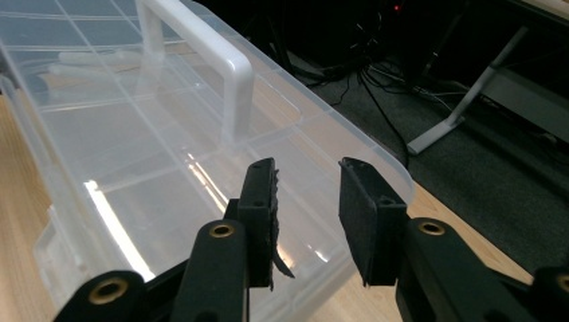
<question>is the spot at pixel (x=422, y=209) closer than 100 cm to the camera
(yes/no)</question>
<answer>yes</answer>
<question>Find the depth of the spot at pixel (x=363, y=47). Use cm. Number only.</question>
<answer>175.4</answer>
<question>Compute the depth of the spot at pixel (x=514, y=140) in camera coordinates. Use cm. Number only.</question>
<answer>161.2</answer>
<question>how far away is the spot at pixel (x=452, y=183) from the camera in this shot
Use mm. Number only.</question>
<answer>1352</answer>
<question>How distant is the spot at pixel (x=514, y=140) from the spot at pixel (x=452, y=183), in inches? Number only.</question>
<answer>23.7</answer>
